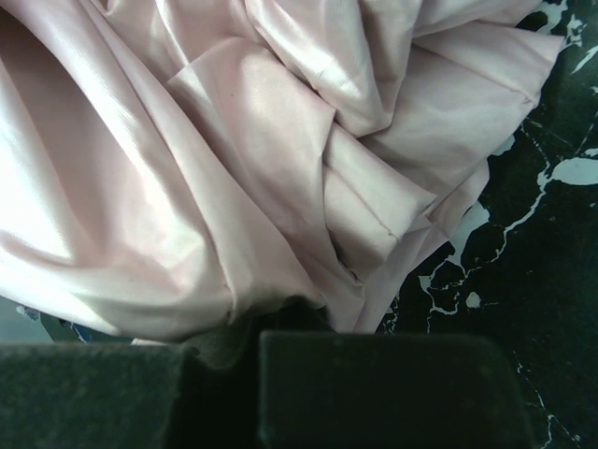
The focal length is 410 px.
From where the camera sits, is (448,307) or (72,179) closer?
(72,179)

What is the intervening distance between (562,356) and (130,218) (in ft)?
0.348

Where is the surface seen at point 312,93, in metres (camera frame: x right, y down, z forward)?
(0.003, -0.028, 0.088)

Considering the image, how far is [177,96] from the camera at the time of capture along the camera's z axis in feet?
0.291

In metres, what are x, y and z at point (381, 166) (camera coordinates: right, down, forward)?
(0.018, -0.013, 0.089)

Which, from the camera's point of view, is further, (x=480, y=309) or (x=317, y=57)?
(x=480, y=309)

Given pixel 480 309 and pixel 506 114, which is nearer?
pixel 506 114

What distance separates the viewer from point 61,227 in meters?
0.077

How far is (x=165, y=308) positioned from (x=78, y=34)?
0.190 ft

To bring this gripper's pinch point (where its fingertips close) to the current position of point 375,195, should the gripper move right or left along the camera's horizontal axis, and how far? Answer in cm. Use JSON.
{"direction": "right", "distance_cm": 2.6}

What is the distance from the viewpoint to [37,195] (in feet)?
0.249

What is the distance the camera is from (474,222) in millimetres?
105

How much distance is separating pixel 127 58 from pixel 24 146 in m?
0.027

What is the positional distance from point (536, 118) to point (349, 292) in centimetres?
5.8

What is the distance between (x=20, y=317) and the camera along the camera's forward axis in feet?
1.479

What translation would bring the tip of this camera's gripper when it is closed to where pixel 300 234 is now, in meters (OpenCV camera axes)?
(0.010, -0.017, -0.057)

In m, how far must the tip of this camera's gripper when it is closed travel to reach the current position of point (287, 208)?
0.062

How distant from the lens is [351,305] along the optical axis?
9.7cm

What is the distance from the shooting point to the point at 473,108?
90 millimetres

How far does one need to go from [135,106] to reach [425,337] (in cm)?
7.3

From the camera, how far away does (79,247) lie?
78mm

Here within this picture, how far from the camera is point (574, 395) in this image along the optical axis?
3.88 inches

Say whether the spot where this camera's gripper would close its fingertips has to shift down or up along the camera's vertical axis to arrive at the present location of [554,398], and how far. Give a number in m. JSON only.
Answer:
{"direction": "down", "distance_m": 0.025}

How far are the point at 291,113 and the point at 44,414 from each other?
7.2 cm

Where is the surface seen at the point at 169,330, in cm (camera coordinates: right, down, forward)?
(-2.6, 2.1, 8.1)
